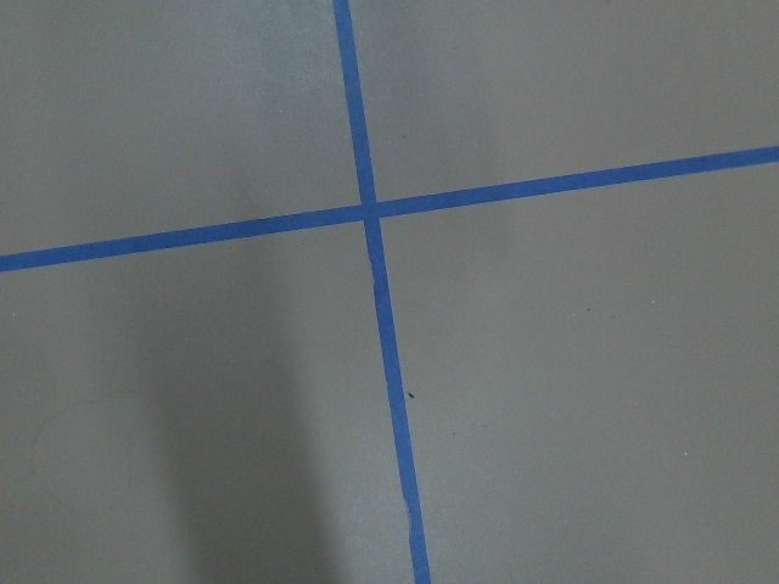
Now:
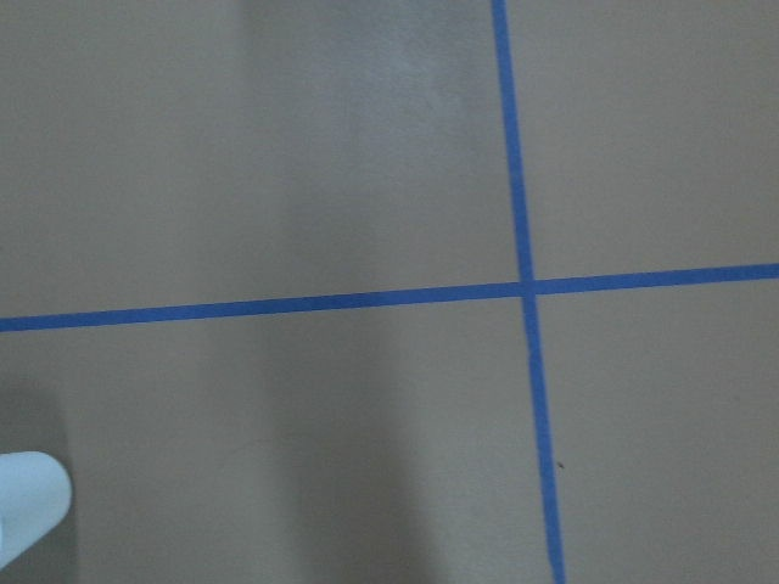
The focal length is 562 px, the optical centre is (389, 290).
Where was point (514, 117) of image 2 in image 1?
[348, 25]
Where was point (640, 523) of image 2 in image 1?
[495, 449]
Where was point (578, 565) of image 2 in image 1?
[434, 497]
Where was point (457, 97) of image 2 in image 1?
[284, 4]
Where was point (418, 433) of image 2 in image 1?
[259, 373]
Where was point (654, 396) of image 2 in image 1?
[504, 318]
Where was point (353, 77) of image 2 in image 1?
out of view
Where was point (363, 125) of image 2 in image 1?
[180, 36]
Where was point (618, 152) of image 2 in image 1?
[461, 62]
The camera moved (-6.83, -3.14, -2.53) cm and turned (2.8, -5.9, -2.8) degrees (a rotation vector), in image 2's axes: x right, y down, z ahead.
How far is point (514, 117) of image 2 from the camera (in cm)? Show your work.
Same point in image 1: (348, 25)
Lens distortion: small
With the camera's turn undone = (348, 25) rotated by (-2.8, 5.9, 2.8) degrees = (418, 58)
Shift in x = 418 - 514 = -96 px
Pixels from centre = 418 - 389 = 29 px
Depth = (focal length * move right - pixels from centre * move ahead) / shift = (562 * (-6.83) - 29 * (-2.53)) / (-96) = (-3838.46 - (-73.37)) / (-96) = -3765.09 / (-96) = 39.2 cm
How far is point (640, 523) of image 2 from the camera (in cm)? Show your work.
Same point in image 1: (495, 449)
Lens distortion: small
With the camera's turn undone = (495, 449) rotated by (-2.8, 5.9, 2.8) degrees = (550, 490)
Shift in x = 550 - 640 = -90 px
Pixels from centre = 550 - 389 = 161 px
Depth = (focal length * move right - pixels from centre * move ahead) / shift = (562 * (-6.83) - 161 * (-2.53)) / (-90) = (-3838.46 - (-407.33)) / (-90) = -3431.13 / (-90) = 38.1 cm
